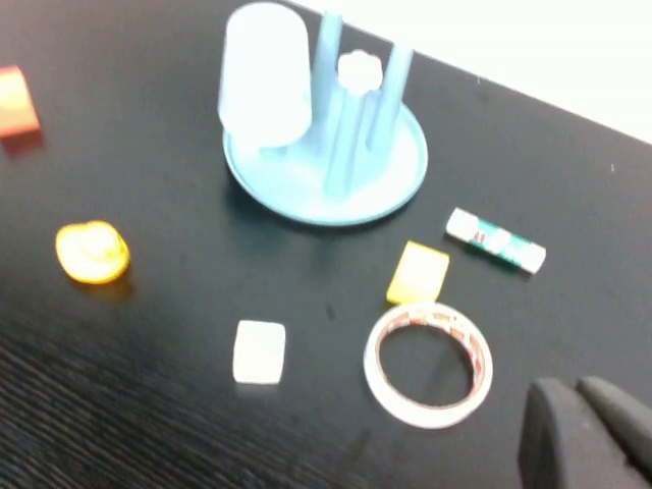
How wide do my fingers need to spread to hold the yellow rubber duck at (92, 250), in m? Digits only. 0.05
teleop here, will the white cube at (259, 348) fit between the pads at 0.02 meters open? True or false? false
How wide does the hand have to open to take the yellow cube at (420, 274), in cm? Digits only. 4
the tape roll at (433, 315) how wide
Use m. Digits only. 0.10
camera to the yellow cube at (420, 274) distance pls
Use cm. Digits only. 48
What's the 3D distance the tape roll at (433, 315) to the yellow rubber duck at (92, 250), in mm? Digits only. 266
